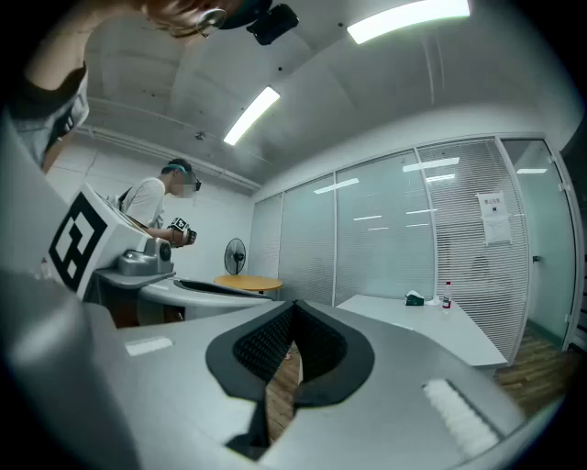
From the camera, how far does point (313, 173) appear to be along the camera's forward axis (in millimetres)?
2129

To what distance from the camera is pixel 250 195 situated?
337.2cm

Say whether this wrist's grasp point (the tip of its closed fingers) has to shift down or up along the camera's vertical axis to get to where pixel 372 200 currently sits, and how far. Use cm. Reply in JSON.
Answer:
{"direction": "up", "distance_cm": 41.5}

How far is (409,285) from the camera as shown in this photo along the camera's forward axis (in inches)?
41.54

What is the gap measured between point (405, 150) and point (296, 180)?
67.44 inches

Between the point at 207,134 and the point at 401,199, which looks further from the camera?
the point at 207,134

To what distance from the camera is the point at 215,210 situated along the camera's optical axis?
107.89 inches

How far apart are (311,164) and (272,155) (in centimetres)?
138.6

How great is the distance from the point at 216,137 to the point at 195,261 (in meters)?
2.353

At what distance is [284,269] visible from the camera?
222.9 centimetres

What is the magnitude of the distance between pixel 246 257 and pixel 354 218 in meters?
2.489

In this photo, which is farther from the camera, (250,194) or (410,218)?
(250,194)

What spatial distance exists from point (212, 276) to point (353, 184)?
2.955 metres

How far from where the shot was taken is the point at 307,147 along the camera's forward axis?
2.325 metres

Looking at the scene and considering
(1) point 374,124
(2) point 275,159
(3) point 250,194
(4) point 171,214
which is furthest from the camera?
(3) point 250,194

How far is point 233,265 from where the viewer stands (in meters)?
2.716

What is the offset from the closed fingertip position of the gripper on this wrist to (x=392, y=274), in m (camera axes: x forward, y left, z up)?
(1.084, -0.970, -0.365)

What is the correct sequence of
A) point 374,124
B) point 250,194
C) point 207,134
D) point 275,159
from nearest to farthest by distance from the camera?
1. point 374,124
2. point 207,134
3. point 275,159
4. point 250,194

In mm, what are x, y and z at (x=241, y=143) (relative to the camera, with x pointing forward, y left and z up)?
(2699, 1221, 2003)

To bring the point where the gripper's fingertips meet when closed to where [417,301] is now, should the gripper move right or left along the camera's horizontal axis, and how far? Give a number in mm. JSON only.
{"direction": "right", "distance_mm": 1011}

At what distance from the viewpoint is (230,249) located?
2738 mm

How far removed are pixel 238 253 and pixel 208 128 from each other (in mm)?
2643

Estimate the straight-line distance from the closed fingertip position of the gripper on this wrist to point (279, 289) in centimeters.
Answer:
234.6

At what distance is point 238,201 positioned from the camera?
3.119 meters

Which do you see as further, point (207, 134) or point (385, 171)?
point (207, 134)

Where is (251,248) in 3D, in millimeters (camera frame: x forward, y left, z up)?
(3035, 994, -363)

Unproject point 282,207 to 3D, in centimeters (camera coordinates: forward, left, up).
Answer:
(250.6, 23.5, 46.5)
